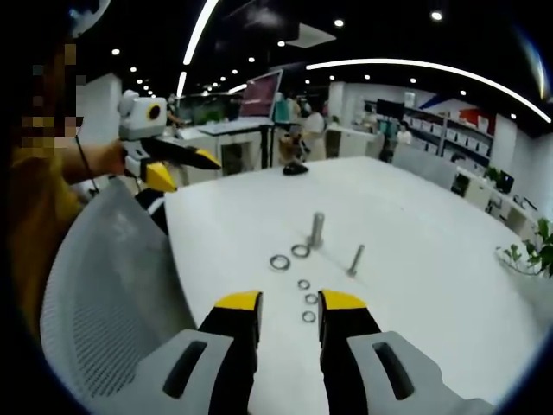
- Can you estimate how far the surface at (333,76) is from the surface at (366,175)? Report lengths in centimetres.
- 491.3 centimetres
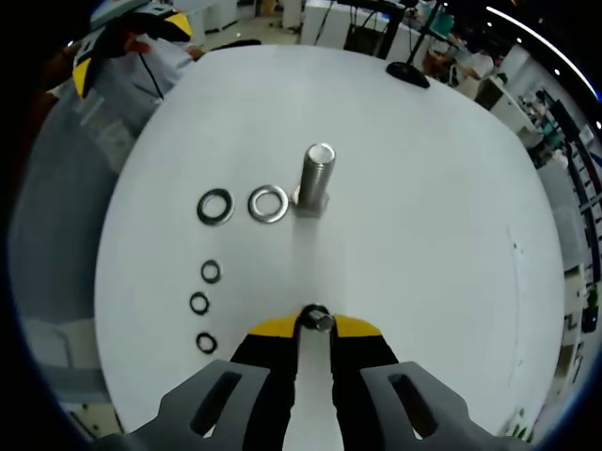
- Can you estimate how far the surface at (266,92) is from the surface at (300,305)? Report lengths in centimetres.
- 26.7 centimetres
